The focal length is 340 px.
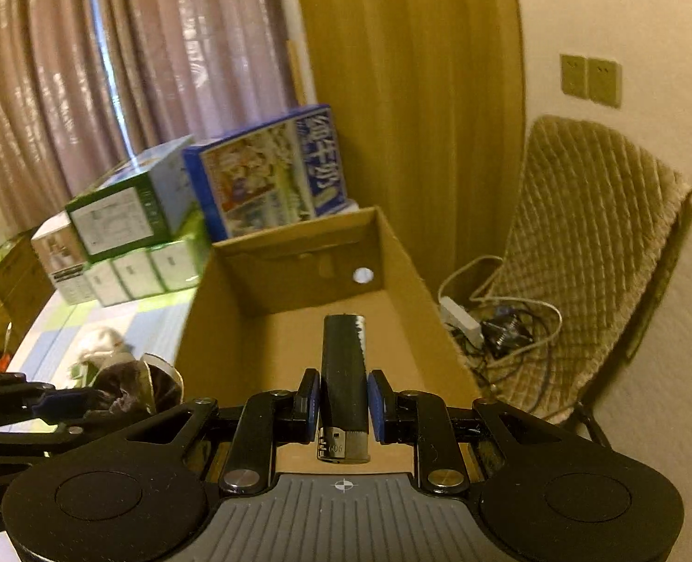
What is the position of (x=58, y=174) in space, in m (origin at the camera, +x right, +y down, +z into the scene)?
(-1.399, -0.541, 1.212)

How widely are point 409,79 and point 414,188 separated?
25.8 cm

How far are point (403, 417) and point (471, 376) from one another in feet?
0.410

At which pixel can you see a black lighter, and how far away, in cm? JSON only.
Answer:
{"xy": [344, 373], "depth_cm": 14.0}

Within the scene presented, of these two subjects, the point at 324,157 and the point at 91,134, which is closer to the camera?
the point at 324,157

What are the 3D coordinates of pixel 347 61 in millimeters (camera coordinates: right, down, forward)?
(3, -442, 603)

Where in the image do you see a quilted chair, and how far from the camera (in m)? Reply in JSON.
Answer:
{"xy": [590, 252], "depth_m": 0.527}

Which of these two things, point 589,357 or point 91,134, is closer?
point 589,357

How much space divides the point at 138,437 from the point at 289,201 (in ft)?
1.930

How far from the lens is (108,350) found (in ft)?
1.322

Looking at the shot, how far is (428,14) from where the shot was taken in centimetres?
55.7

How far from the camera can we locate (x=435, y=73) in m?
0.638

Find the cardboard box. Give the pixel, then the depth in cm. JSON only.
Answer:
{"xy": [293, 257], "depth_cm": 43.4}

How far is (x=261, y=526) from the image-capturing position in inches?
1.71

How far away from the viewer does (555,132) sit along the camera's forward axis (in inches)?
22.13

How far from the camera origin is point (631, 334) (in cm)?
49.5

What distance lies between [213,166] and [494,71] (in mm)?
644

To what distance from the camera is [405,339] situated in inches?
16.17

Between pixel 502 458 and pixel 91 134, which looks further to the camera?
pixel 91 134

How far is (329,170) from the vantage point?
661mm

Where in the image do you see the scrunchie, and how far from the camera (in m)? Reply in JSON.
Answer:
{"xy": [126, 387], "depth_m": 0.146}
